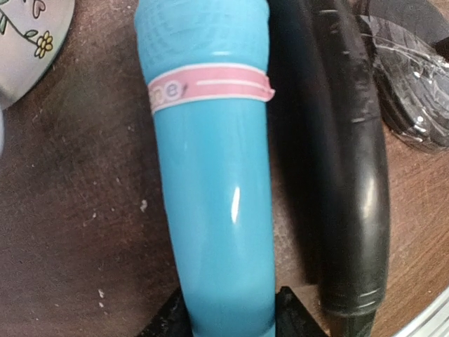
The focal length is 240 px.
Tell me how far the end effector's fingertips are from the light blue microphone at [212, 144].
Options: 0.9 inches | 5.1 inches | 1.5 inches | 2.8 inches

2.8 inches

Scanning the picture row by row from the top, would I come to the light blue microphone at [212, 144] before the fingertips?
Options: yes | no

yes

